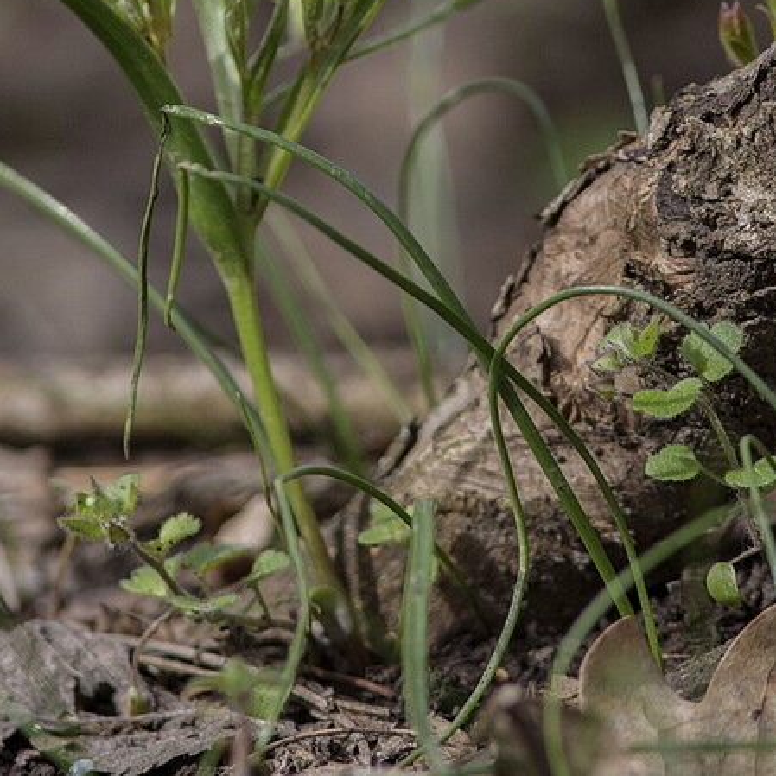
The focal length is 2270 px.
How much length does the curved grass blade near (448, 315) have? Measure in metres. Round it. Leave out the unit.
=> 0.10
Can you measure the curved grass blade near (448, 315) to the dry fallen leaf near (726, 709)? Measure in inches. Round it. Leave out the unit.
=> 3
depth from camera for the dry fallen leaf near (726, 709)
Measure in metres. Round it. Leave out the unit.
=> 0.33
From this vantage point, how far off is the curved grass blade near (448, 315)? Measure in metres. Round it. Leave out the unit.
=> 0.33
